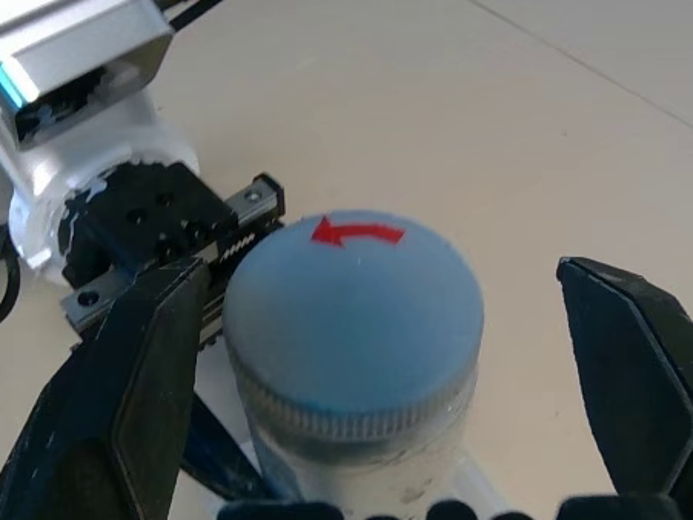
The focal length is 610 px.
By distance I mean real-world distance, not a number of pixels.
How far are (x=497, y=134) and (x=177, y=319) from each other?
0.40m

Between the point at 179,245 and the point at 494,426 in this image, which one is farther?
the point at 494,426

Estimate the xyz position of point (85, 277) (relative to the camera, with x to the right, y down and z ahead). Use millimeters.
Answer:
(-87, 6, 201)

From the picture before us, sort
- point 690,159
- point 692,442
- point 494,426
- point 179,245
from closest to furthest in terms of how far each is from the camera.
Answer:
point 692,442, point 179,245, point 494,426, point 690,159

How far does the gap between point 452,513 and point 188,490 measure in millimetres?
235

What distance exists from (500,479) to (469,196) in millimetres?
199

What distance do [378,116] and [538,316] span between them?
0.22m

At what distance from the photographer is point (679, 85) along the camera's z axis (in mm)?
511

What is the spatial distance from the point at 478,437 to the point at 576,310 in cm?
18.8

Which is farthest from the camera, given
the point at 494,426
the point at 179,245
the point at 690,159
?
the point at 690,159

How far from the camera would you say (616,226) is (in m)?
0.39

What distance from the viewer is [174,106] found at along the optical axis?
1.619 ft

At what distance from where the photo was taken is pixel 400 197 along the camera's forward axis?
0.41 m

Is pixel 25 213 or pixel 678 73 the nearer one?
pixel 25 213

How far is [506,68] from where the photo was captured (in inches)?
21.09

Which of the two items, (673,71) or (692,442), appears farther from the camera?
(673,71)

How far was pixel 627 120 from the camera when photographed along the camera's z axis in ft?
1.56

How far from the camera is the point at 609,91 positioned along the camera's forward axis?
1.665 ft

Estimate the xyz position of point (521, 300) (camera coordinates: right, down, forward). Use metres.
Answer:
(0.100, 0.023, 0.348)

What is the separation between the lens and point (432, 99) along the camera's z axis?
19.76 inches

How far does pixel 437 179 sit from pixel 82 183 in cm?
27.6

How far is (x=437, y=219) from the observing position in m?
0.40

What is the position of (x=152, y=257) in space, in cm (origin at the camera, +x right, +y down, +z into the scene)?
(-5.9, -0.1, 18.3)
